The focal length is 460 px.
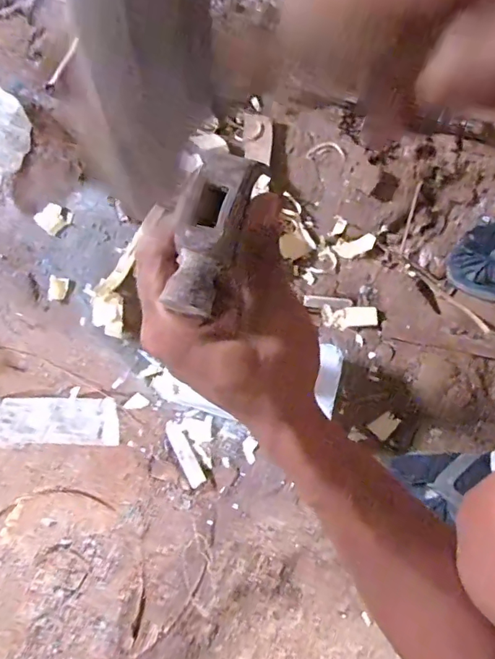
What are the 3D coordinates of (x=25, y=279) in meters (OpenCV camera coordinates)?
(-0.309, -0.070, 0.636)

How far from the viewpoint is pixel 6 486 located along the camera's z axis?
55.9cm

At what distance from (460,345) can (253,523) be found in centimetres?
36.0

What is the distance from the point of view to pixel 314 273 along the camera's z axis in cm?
66.9

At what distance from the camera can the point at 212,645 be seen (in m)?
0.507

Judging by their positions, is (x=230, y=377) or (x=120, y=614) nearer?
(x=230, y=377)

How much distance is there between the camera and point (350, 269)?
674mm

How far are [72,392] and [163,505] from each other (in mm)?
188

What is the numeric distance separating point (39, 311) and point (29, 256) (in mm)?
88

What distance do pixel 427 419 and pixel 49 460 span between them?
49.0 centimetres

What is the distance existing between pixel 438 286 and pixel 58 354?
53.4 cm

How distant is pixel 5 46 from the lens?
723 millimetres

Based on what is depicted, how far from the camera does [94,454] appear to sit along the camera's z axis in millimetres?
591

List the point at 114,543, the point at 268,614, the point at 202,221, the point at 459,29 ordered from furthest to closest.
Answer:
1. the point at 114,543
2. the point at 268,614
3. the point at 202,221
4. the point at 459,29

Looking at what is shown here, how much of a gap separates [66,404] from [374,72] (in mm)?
551

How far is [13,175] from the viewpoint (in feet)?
2.064

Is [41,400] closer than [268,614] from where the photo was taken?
No

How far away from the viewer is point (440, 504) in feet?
1.661

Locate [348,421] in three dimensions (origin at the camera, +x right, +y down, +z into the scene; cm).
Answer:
(13.4, 12.3, 61.0)

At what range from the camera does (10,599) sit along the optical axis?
538mm

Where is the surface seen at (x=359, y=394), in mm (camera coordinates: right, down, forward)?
(151, 88, 618)

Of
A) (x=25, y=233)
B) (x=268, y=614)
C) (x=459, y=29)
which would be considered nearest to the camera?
(x=459, y=29)

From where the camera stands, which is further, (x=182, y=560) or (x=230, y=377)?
(x=182, y=560)
